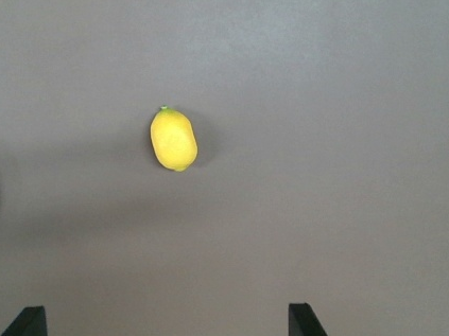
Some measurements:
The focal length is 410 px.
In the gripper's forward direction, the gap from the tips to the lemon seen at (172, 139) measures 39.5 cm.
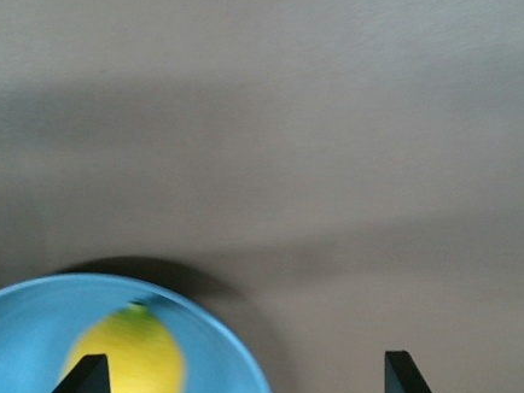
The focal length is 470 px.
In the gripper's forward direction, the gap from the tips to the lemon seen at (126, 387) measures 5.4 cm.
